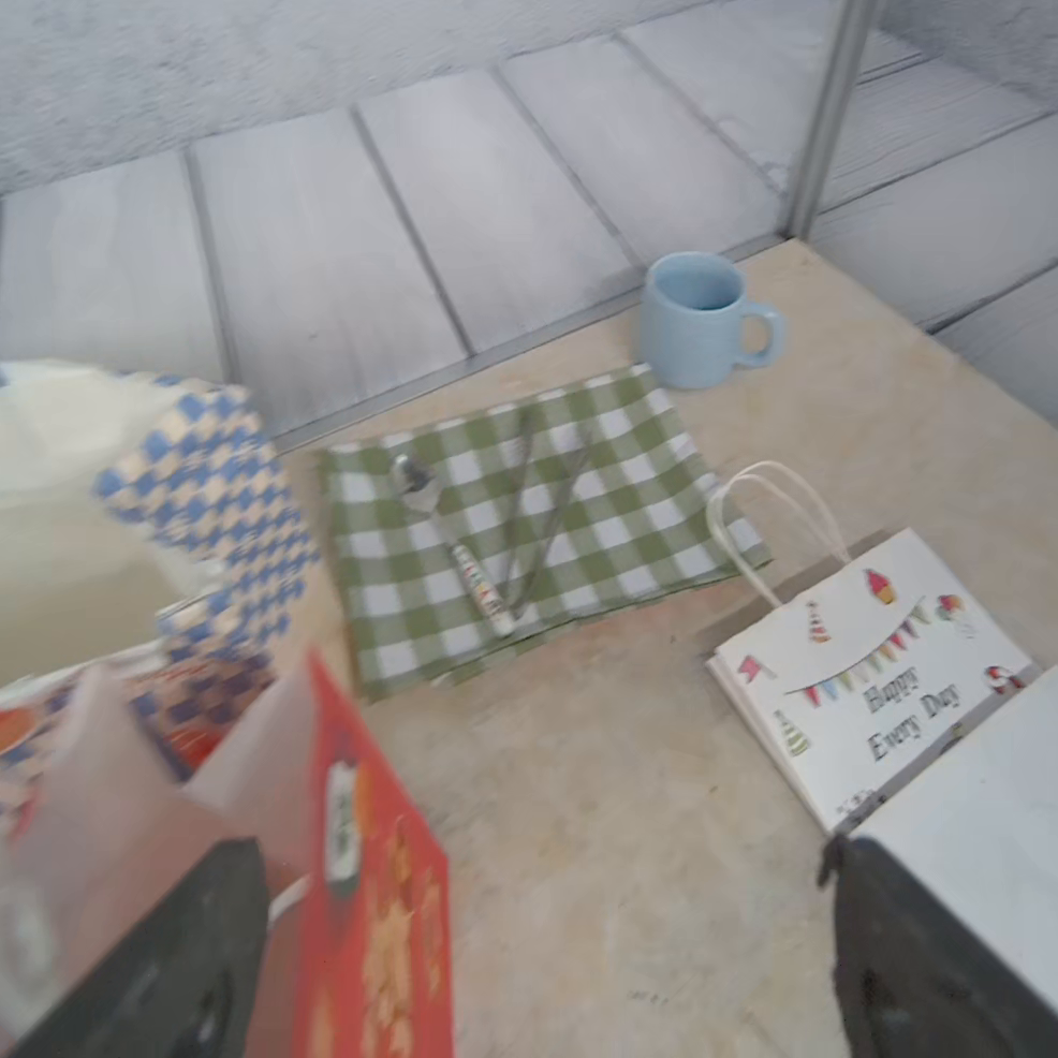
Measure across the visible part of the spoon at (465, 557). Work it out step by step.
True size: about 17.3 cm
Edge pixels: (397, 455), (514, 630)
Size in pixels = sqrt((514 - 397)^2 + (630 - 455)^2) = 211 px
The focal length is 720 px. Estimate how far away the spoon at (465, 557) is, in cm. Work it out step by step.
Distance = focal length * true size / size in pixels = 720 * 17.3 / 211 = 59.0 cm
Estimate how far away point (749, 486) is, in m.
0.61
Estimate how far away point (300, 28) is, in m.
0.50
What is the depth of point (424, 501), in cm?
58.4
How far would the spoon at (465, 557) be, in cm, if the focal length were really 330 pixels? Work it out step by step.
Distance = focal length * true size / size in pixels = 330 * 17.3 / 211 = 27.1 cm
